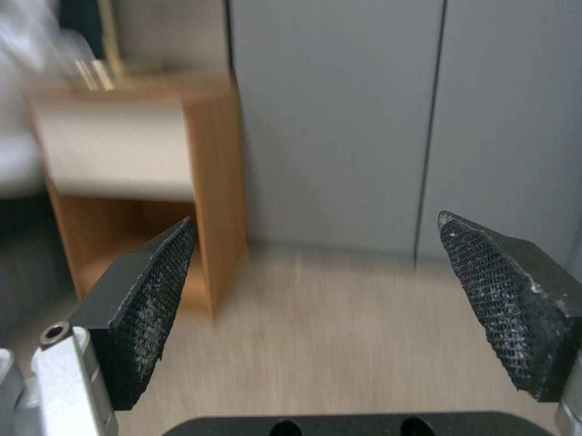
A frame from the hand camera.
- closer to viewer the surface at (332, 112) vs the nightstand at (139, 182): nightstand at (139, 182)
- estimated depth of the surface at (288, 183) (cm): 92.6
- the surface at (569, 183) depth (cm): 72.5
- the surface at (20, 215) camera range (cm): 68.7
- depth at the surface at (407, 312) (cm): 73.1
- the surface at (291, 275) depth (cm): 87.1
